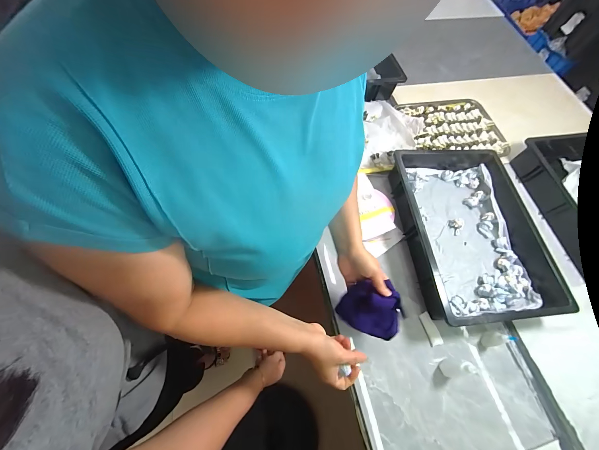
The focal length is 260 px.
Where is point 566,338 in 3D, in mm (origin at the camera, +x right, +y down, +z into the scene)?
(618, 262, 593)

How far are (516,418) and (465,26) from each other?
4.641ft

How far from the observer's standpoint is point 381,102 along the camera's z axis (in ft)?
2.81

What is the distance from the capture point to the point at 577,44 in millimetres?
1540

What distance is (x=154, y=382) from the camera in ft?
1.29

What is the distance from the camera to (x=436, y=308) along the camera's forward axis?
1.898ft

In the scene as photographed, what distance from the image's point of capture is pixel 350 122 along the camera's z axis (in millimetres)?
342

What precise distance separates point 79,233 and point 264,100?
0.581 feet

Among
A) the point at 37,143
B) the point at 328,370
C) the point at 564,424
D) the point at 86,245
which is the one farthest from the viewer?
the point at 564,424

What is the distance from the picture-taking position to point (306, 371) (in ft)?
3.93

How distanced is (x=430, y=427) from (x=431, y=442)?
1.13 inches

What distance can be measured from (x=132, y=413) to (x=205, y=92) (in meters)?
0.43

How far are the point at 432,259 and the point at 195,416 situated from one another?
0.55 meters

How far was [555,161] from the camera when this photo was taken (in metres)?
0.81

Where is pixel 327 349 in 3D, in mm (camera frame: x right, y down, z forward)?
(44, 191, 392)

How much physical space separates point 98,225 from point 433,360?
64.3 centimetres

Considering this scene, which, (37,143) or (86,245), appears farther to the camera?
(86,245)

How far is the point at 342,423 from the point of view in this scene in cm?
103.9

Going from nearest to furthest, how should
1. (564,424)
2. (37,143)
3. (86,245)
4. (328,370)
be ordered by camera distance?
(37,143), (86,245), (328,370), (564,424)

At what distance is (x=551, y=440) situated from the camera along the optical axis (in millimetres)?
508

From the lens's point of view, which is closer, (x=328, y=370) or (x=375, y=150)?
(x=328, y=370)

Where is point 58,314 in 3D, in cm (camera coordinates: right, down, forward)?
(-20.8, 7.7, 22.1)

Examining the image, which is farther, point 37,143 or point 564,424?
point 564,424
